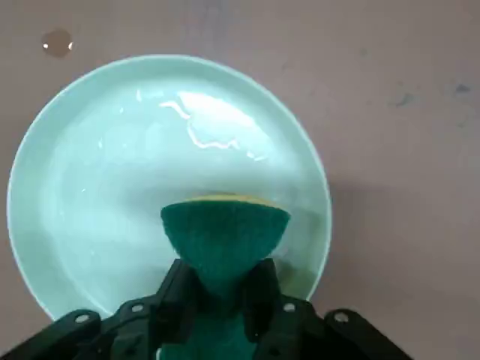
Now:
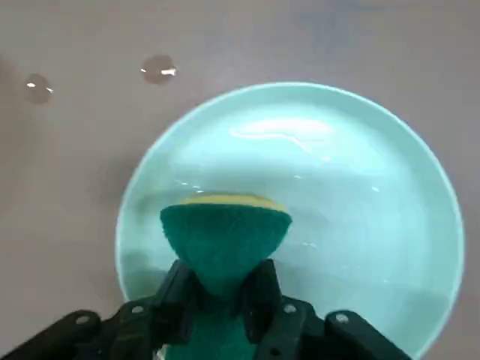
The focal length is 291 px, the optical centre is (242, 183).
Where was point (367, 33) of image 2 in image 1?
[251, 14]
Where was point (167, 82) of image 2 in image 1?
[65, 55]
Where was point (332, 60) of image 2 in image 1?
[219, 39]
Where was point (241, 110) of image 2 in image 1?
[129, 83]
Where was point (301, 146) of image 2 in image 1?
[188, 119]
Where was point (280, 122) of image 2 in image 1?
[168, 96]
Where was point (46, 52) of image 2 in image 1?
out of view
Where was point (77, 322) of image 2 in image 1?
on the gripper
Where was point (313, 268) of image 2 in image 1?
hidden
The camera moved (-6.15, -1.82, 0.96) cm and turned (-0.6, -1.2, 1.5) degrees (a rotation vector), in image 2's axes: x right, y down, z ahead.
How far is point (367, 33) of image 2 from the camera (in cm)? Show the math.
Same point in image 1: (251, 14)
Lens distortion: small
Without the rotation = (251, 14) rotated by (0.6, 1.2, -1.5) degrees = (253, 10)
Disparity in x = 253 − 367 = -114 px
Pixels from centre = 253 − 242 = 11 px
Depth = (focal length × move right − pixels from centre × move ahead) ÷ disparity = (291 × (-6.15) − 11 × 0.96) ÷ (-114) = (-1789.65 − 10.56) ÷ (-114) = -1800.21 ÷ (-114) = 15.8 cm
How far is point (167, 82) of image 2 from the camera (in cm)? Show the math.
Same point in image 1: (65, 55)
Lens distortion: small
Without the rotation = (65, 55) rotated by (0.6, 1.2, -1.5) degrees = (69, 58)
Disparity in x = 69 − 167 = -98 px
Pixels from centre = 69 − 242 = -173 px
Depth = (focal length × move right − pixels from centre × move ahead) ÷ disparity = (291 × (-6.15) − (-173) × 0.96) ÷ (-98) = (-1789.65 − (-166.08)) ÷ (-98) = -1623.57 ÷ (-98) = 16.6 cm
